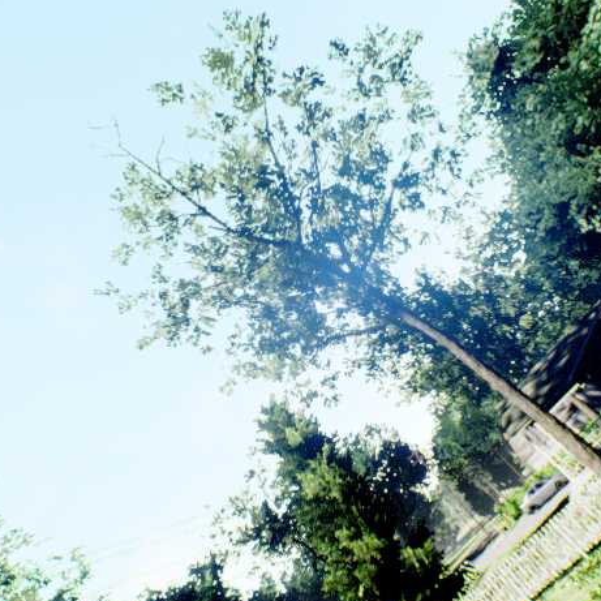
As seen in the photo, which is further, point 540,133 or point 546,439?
point 546,439

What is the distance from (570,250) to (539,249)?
4148 millimetres

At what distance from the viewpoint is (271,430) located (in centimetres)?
2737

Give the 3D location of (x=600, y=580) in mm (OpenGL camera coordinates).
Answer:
(7913, -7388, -10532)

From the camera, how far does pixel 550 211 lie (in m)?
28.8

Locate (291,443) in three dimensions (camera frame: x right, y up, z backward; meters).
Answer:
(-0.52, -9.14, -26.38)

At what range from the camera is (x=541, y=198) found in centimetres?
2869

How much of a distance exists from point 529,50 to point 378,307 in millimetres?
22350

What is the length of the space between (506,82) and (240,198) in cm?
2701

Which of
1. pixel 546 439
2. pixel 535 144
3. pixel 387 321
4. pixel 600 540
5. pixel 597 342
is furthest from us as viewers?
pixel 546 439

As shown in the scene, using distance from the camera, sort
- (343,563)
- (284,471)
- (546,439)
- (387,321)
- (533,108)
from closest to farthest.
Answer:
(387,321), (343,563), (284,471), (533,108), (546,439)

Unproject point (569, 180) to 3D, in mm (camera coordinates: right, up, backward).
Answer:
(17972, 7975, -27256)

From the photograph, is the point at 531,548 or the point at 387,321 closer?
the point at 531,548

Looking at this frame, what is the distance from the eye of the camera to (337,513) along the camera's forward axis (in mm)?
23572

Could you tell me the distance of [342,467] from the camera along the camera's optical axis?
25277 mm

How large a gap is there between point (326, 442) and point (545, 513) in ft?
57.2

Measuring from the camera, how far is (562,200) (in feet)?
85.8

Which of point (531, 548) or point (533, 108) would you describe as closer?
point (531, 548)

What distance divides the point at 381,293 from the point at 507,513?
125ft

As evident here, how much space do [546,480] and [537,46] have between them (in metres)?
33.4

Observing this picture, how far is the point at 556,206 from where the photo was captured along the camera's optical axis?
29.1 meters

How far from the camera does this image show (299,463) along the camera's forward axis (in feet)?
87.2

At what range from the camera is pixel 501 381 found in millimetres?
16615
